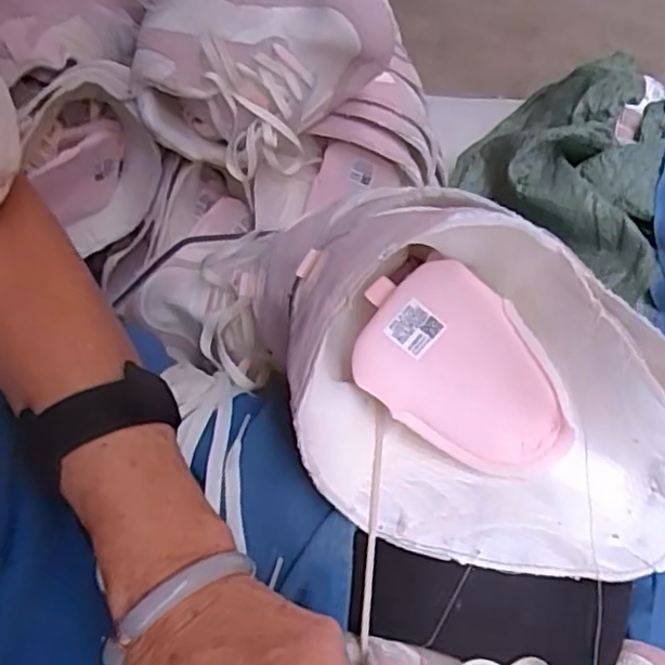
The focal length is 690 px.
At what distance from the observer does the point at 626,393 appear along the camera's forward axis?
33.5 centimetres

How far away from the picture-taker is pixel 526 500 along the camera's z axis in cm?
34.8

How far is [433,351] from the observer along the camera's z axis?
0.372 meters

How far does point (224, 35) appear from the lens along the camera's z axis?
596mm

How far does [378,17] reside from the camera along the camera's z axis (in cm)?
57.9

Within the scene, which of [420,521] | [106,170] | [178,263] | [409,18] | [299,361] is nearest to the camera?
[299,361]

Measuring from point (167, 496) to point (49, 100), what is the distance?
508 mm

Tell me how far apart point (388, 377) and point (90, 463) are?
0.156 meters

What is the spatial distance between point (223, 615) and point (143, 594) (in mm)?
33

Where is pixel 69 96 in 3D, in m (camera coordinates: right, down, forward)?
(-0.238, -0.216, 0.661)

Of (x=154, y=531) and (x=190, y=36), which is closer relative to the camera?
(x=154, y=531)

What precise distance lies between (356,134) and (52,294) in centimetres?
45.0

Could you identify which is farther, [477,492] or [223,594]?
[477,492]

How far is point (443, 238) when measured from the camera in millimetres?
354

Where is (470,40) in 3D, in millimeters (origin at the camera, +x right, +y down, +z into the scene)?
(231, -486, 1130)

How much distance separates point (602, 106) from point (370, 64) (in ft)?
1.074

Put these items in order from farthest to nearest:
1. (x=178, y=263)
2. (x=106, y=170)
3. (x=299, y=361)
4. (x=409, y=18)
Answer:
(x=409, y=18) → (x=106, y=170) → (x=178, y=263) → (x=299, y=361)

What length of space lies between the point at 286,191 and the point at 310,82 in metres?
0.160

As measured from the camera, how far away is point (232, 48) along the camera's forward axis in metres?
0.598

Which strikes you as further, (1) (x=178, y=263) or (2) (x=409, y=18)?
(2) (x=409, y=18)

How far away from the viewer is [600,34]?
3.659 feet

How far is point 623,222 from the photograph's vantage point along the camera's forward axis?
71.2 centimetres

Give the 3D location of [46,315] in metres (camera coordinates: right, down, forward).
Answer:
(-0.122, -0.007, 0.312)
